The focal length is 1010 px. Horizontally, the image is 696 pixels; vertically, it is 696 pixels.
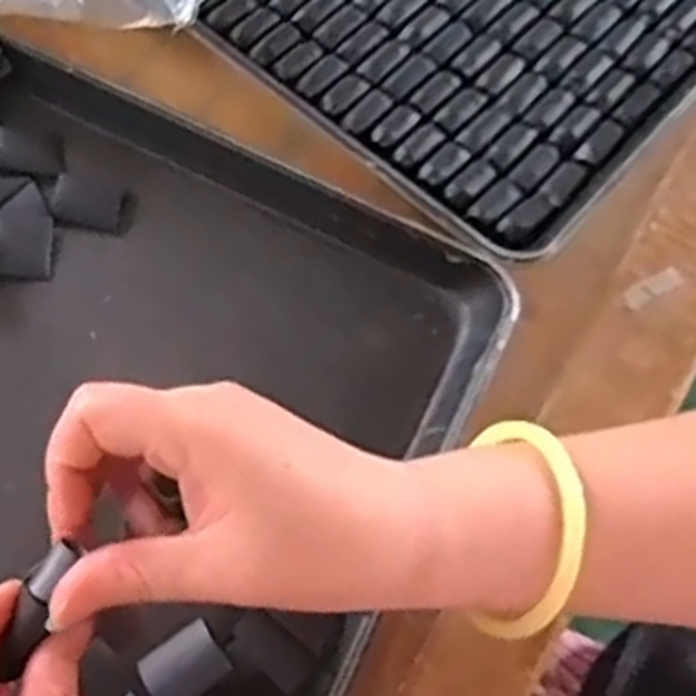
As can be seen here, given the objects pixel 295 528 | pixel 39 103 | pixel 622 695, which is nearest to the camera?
pixel 295 528

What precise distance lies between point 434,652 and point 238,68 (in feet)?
0.941

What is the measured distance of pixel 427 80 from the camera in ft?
1.704

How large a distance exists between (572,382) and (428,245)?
91mm

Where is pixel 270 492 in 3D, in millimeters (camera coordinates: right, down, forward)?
(-24, 43, 303)

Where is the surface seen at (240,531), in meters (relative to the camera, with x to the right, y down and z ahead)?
(-0.033, 0.055, 0.303)

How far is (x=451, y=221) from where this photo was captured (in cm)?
47.9

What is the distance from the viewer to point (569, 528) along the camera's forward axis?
1.114 ft

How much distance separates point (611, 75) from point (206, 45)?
0.206 meters

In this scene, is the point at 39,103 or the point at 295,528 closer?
the point at 295,528

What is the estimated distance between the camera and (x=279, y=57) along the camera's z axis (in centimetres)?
50.7

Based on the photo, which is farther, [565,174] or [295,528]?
[565,174]

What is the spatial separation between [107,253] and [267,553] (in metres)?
0.206

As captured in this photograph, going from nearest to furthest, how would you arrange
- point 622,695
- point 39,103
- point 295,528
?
point 295,528 → point 39,103 → point 622,695

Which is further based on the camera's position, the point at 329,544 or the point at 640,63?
the point at 640,63

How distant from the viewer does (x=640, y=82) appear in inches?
21.42

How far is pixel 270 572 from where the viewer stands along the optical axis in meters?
0.306

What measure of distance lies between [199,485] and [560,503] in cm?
11.7

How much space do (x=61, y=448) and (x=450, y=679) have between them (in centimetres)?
20.5

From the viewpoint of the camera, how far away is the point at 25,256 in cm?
44.3

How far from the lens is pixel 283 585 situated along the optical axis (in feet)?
1.010

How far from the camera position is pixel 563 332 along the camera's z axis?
0.493 metres

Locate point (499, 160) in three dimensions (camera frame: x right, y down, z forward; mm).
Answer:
(70, -90, 506)
